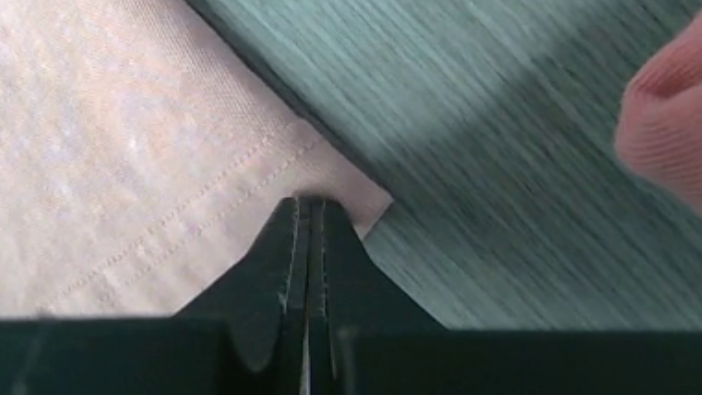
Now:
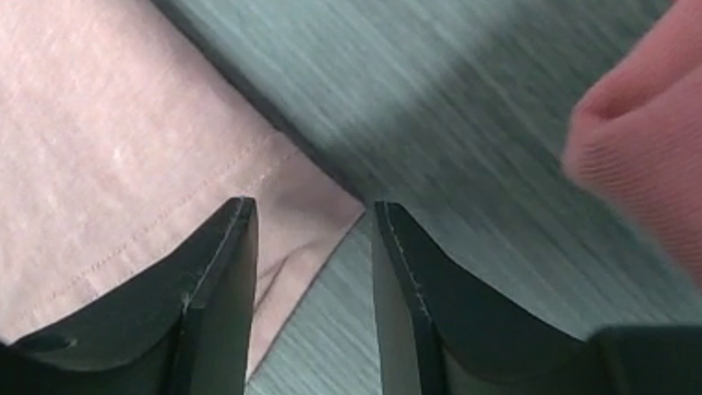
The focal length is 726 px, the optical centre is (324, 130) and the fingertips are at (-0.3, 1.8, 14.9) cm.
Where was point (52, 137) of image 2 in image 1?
[66, 126]
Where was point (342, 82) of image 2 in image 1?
[368, 66]
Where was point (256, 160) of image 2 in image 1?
[278, 148]
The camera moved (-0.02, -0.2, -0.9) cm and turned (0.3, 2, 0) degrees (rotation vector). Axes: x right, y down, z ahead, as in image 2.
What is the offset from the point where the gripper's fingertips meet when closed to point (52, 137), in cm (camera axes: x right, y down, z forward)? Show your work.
In image 1: (66, 126)
Lens distortion: small
With the camera's turn undone = (66, 126) rotated by (-0.3, -2, 0) degrees = (37, 130)
Shift in x = 37 - 52 = -15 px
Pixels from centre = 37 - 324 = -287 px
Depth = (focal length * move right - pixels from centre * move ahead) / shift = (726 * (-0.02) - (-287) * (-0.9)) / (-15) = (-14.52 - 258.3) / (-15) = -272.82 / (-15) = 18.2 cm
Right of the camera = (x - centre x) * depth / focal length = (52 - 324) * 18.2 / 726 = -6.8 cm
Down from the camera = (y - centre y) * depth / focal length = (137 - 130) * 18.2 / 726 = 0.2 cm
Offset = (right, down, depth) - fingertips = (-6.8, 0.2, 18.2) - (-0.3, 1.8, 14.9) = (-6.5, -1.6, 3.3) cm
Between the fingers? no
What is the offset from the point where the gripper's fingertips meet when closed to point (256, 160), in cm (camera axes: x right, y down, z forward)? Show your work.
In image 1: (278, 148)
Lens distortion: small
With the camera's turn undone = (278, 148) rotated by (-0.3, -2, 0) degrees = (252, 152)
Shift in y = 152 - 160 = -8 px, too small to triangulate
Depth ≈ 16.6 cm
Right of the camera = (x - centre x) * depth / focal length = (256 - 324) * 16.6 / 726 = -1.6 cm
Down from the camera = (y - centre y) * depth / focal length = (160 - 130) * 16.6 / 726 = 0.7 cm
Offset = (right, down, depth) - fingertips = (-1.6, 0.7, 16.6) - (-0.3, 1.8, 14.9) = (-1.3, -1.1, 1.7) cm
Between the fingers? no
